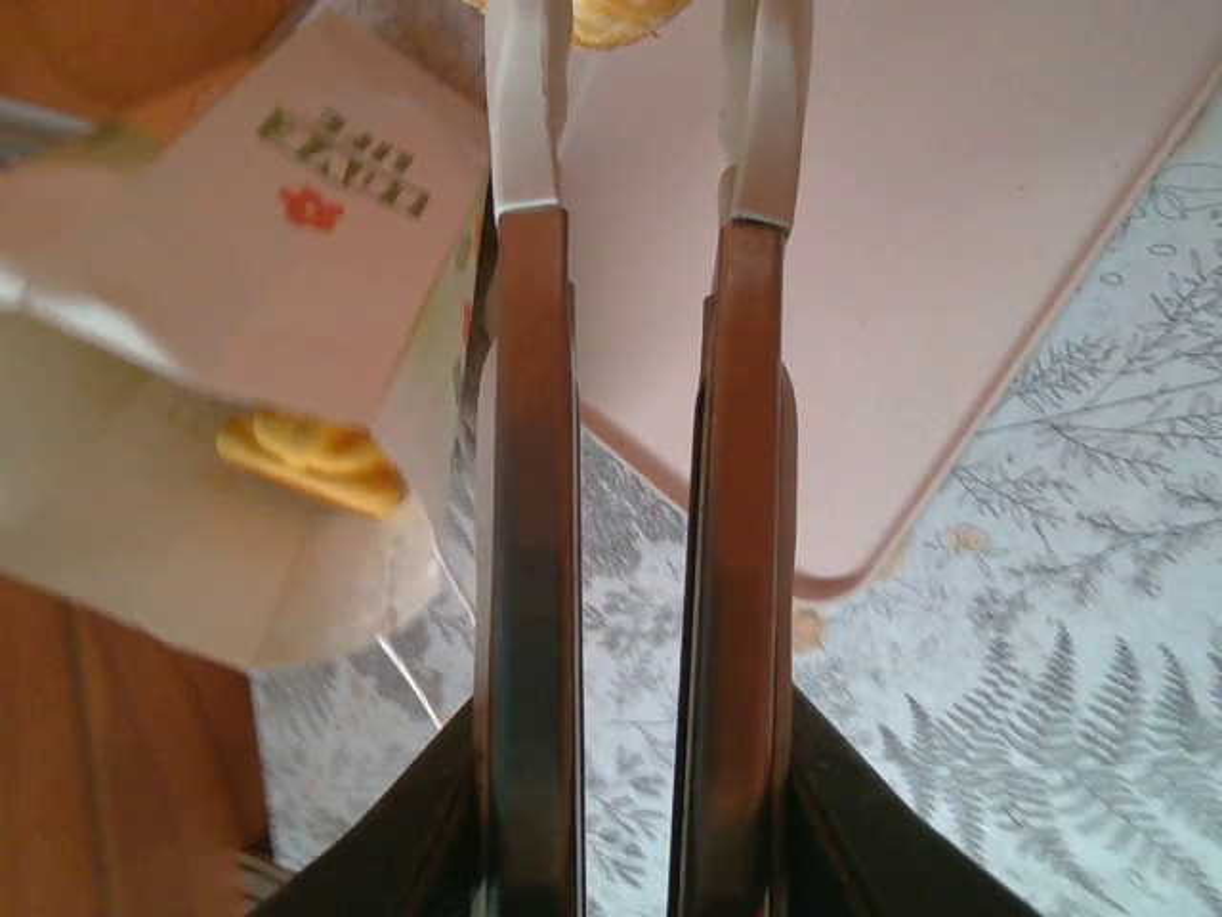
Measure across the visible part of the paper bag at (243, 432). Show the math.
Physical size ≈ 25.6 cm
Opposite edges: (243, 81), (243, 665)
Apparent size = 665 − 81 = 584 px
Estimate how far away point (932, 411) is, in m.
0.287
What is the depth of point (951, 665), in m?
0.292
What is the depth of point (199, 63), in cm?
67.2
